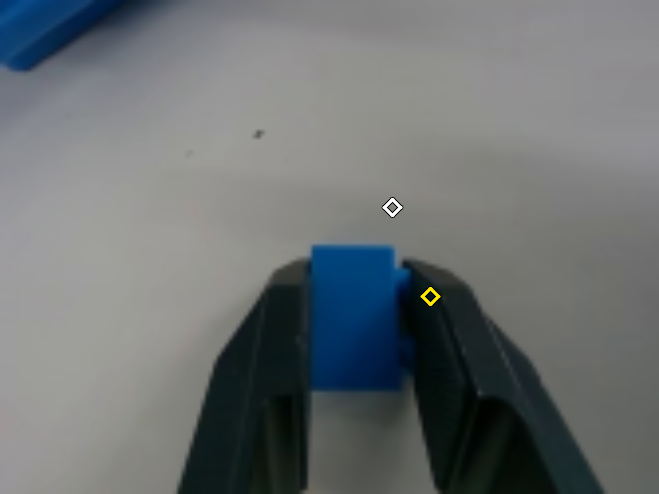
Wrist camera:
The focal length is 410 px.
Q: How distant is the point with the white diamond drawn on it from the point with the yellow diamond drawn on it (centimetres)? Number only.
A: 4.1
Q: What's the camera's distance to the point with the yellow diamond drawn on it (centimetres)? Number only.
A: 7.6
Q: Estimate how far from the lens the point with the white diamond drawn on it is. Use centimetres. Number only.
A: 11.1
